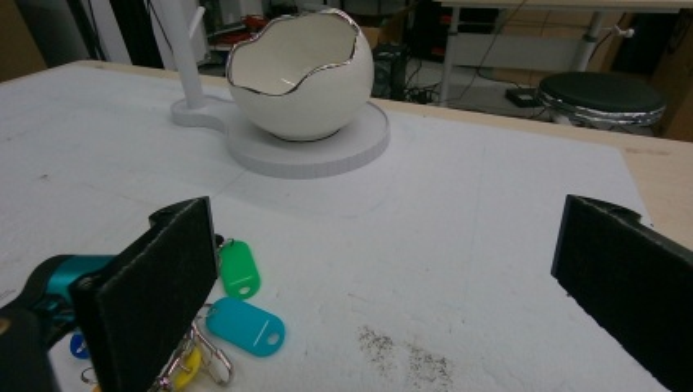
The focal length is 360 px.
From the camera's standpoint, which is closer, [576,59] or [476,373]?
[476,373]

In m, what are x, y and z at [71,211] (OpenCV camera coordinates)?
(-0.217, 0.013, 0.277)

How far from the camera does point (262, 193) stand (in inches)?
11.59

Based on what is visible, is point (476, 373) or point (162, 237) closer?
point (162, 237)

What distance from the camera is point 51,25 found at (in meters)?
1.62

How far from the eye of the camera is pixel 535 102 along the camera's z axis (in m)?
1.98

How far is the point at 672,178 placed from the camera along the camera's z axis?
0.32 m

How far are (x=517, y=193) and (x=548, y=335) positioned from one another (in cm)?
13.1

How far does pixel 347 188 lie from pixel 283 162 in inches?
2.37

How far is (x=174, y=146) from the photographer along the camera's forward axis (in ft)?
1.18

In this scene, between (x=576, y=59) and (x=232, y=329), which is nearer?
(x=232, y=329)

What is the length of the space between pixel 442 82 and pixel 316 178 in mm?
1628

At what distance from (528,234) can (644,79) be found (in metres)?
2.31

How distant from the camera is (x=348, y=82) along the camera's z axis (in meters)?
0.29

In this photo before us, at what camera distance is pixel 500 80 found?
2.23 m

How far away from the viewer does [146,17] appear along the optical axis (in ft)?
4.01

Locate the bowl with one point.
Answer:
(298, 77)

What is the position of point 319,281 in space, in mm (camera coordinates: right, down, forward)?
(-17, 53, 220)
